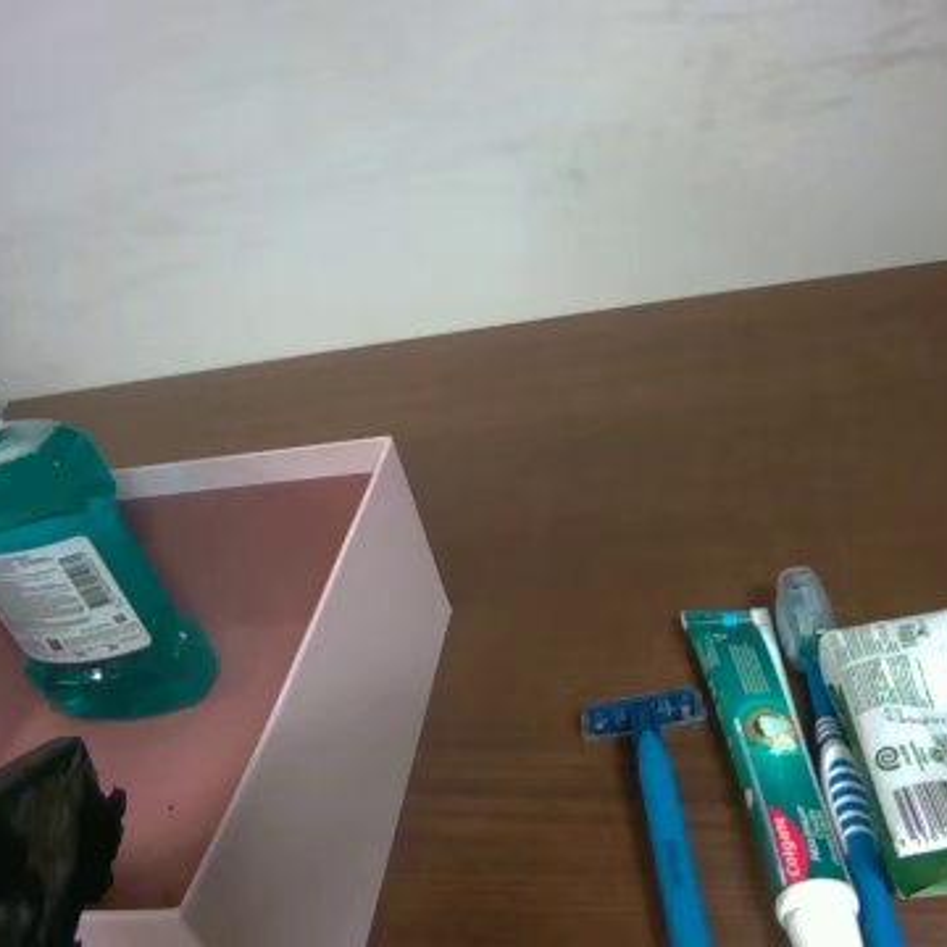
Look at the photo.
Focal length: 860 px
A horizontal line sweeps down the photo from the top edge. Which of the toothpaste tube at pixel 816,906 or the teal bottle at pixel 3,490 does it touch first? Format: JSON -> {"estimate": "the teal bottle"}
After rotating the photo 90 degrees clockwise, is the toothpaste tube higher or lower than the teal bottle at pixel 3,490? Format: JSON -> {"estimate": "lower"}
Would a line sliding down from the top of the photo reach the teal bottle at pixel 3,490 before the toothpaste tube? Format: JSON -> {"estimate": "yes"}
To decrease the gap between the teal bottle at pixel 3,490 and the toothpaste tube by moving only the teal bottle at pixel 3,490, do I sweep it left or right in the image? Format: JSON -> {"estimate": "right"}
